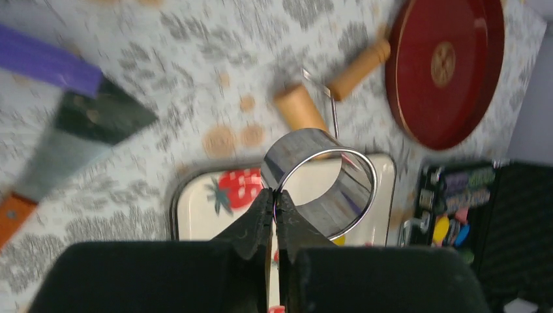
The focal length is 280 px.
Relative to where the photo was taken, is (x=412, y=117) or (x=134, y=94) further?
(x=412, y=117)

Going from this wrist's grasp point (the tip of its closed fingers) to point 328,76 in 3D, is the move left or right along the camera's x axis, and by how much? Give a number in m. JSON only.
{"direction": "right", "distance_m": 0.071}

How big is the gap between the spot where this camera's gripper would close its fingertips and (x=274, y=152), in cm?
2.3

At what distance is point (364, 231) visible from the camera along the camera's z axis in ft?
1.571

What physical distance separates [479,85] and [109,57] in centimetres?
62.3

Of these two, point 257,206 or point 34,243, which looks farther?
point 34,243

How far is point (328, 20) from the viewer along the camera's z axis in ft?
1.174

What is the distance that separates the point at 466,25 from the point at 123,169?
588 millimetres

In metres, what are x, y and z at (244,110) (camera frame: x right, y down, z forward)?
(-0.039, -0.057, 0.329)

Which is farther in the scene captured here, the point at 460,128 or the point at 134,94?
the point at 460,128

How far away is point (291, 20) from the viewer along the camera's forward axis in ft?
1.091

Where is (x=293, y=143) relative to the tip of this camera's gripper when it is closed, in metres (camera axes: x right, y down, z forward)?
(0.010, -0.027, -0.001)

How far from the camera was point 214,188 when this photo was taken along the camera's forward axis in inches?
12.94

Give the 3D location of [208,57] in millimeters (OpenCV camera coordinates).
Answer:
(-74, -108, 296)

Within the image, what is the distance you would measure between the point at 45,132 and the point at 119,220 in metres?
0.106

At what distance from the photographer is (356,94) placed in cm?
40.7

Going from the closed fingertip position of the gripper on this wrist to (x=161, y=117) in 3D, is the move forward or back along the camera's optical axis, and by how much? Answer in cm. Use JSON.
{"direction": "forward", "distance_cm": 13.7}

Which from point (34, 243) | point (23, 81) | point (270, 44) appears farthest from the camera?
point (270, 44)

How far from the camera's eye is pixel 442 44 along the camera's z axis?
1.541ft

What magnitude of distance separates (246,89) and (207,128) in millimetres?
63

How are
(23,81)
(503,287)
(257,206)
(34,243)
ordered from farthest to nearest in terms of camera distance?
(503,287), (34,243), (23,81), (257,206)

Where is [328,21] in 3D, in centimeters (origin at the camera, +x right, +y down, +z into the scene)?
(6.5, -17.7, 35.7)

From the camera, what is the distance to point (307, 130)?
0.155 metres

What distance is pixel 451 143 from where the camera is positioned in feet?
1.697

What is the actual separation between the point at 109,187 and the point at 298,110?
0.213 m

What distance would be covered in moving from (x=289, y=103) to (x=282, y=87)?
0.040 metres

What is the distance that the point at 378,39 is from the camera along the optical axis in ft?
1.329
